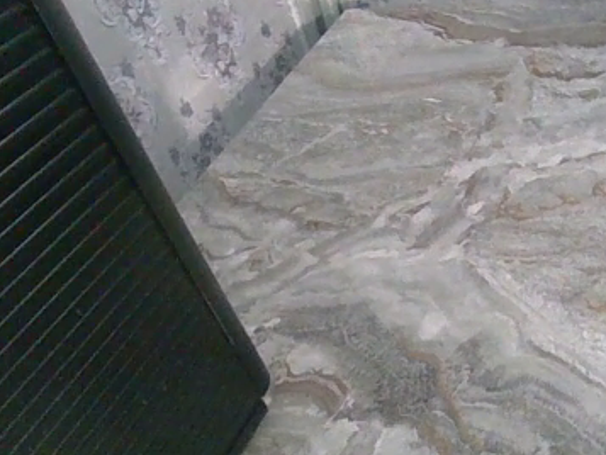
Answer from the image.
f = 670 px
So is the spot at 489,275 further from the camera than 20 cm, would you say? Yep
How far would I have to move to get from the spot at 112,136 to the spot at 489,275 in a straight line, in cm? roughly 16.9 cm
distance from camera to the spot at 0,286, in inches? That's 6.0 in.
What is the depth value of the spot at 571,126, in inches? 13.5 in.
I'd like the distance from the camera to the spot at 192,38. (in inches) It's roughly 18.7 in from the lens.
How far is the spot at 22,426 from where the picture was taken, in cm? Its depth is about 16.0 cm.
